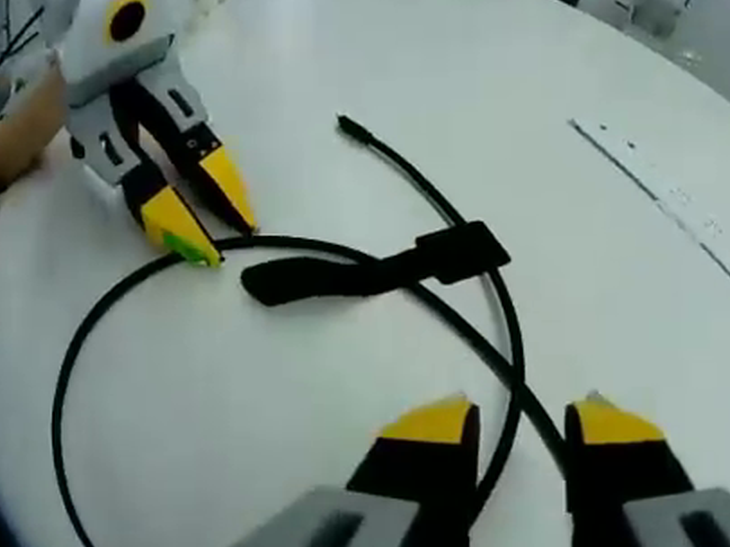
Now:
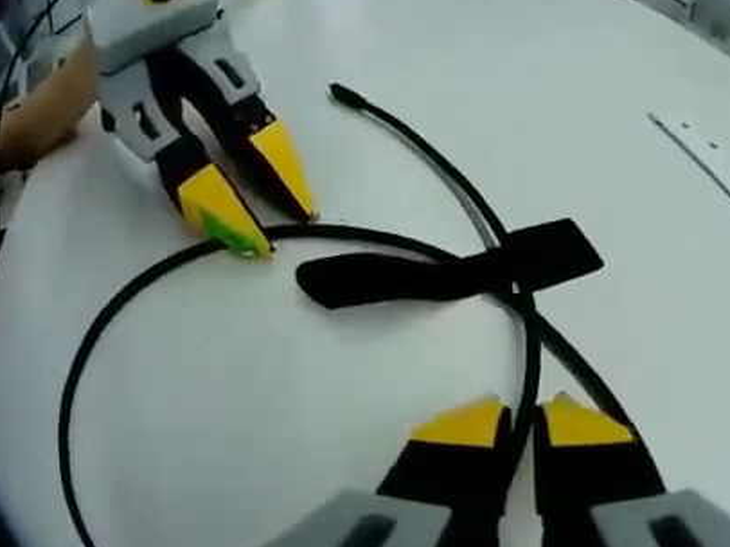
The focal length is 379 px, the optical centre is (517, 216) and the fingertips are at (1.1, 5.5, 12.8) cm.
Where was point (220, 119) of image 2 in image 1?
[174, 145]
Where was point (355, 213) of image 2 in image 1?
[291, 224]
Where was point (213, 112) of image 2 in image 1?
[167, 139]
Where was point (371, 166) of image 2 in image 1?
[307, 180]
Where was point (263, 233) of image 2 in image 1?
[213, 245]
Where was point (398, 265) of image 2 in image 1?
[326, 265]
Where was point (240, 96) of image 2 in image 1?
[190, 124]
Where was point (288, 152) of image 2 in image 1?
[233, 174]
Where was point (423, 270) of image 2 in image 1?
[346, 270]
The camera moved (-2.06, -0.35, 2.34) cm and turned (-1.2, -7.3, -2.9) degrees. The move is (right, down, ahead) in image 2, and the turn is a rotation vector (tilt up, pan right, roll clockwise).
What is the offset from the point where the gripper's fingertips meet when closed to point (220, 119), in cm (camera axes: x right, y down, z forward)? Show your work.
Same point in image 1: (174, 145)
Lens distortion: too large to triangulate
Depth ≈ 13.9 cm
Right of the camera ≈ -14.6 cm
Down from the camera ≈ -4.8 cm
From the fingertips = (right, down, depth) - fingertips = (-14.6, -4.8, 13.9) - (1.1, 5.5, 12.8) = (-15.7, -10.3, 1.1) cm
Between the fingers? no
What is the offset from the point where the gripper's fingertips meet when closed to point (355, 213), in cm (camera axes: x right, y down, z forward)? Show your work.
Same point in image 1: (291, 224)
Lens distortion: too large to triangulate
Depth ≈ 17.2 cm
Right of the camera ≈ -7.9 cm
Down from the camera ≈ -0.2 cm
From the fingertips = (right, down, depth) - fingertips = (-7.9, -0.2, 17.2) - (1.1, 5.5, 12.8) = (-9.0, -5.7, 4.4) cm
Between the fingers? no
